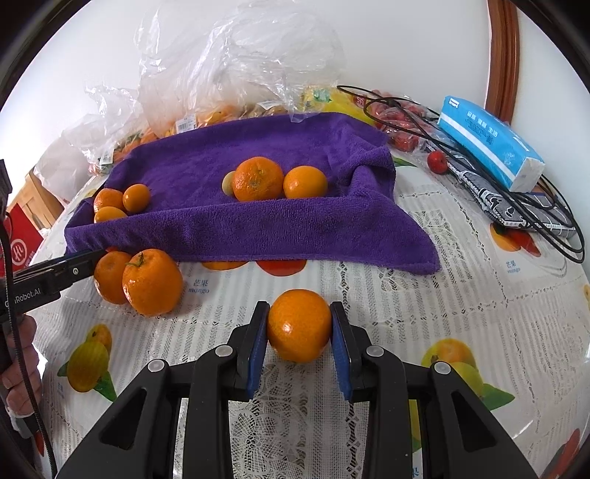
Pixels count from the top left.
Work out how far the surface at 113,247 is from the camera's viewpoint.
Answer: It's about 0.159 metres away.
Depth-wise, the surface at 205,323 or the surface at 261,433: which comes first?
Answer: The surface at 261,433 is nearer the lens.
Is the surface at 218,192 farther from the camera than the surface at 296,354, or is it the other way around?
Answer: The surface at 218,192 sits farther back.
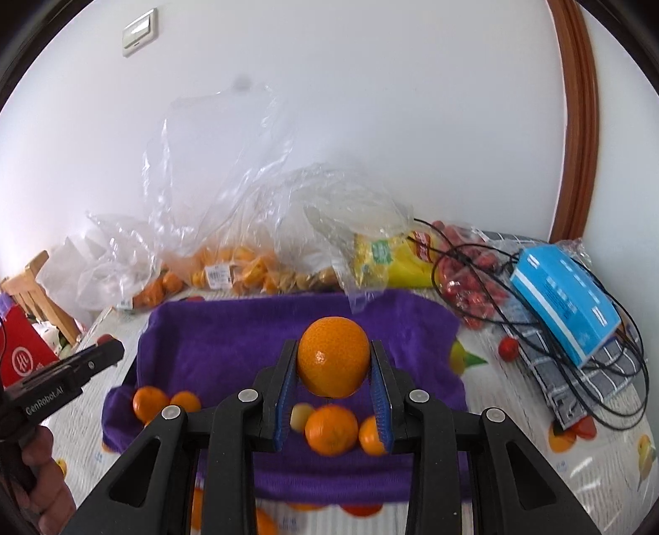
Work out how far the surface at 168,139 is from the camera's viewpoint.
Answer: It's about 0.216 metres away.
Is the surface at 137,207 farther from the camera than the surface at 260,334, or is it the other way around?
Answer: The surface at 137,207 sits farther back.
